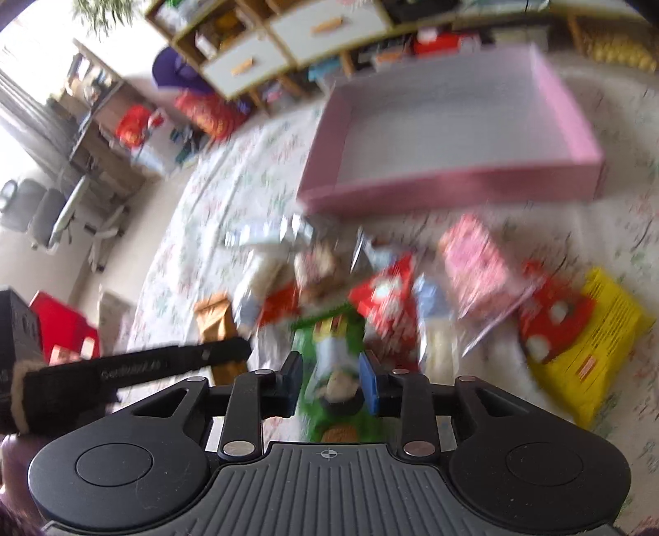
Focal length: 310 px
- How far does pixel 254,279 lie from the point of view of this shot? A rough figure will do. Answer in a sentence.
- It's 285 millimetres away.
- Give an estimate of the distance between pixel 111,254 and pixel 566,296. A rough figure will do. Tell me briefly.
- roughly 2356 millimetres
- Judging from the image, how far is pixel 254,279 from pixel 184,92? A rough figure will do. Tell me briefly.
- 1422 millimetres
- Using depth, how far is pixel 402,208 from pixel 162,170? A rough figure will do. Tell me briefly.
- Somewhere around 1873 millimetres.
